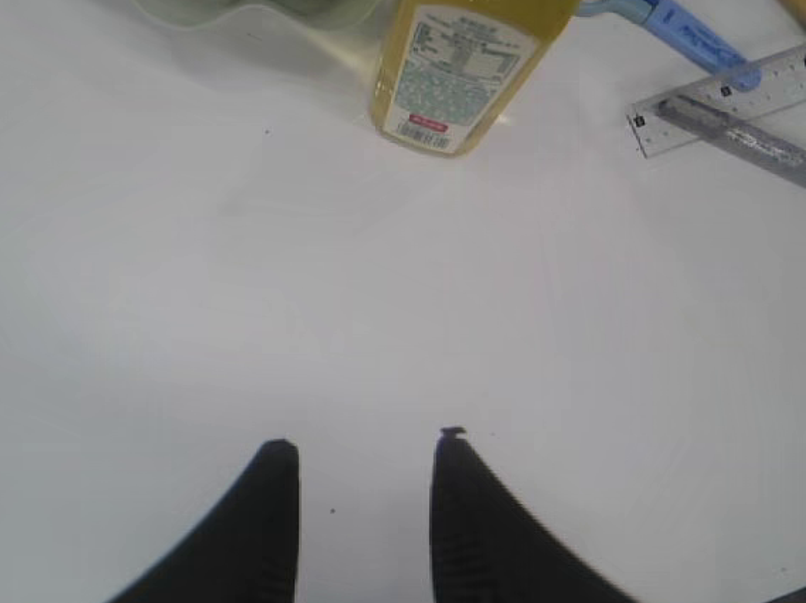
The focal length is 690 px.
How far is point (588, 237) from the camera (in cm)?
35.4
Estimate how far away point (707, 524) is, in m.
0.345
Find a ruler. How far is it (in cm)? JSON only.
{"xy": [779, 92], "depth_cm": 37.2}
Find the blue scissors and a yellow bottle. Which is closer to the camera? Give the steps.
Blue scissors: pixel (694, 36), depth ~ 36.3 cm
Yellow bottle: pixel (461, 47), depth ~ 24.6 cm
Compare the depths: 24.6 < 36.3
Answer: yellow bottle
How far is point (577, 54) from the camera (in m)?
0.363
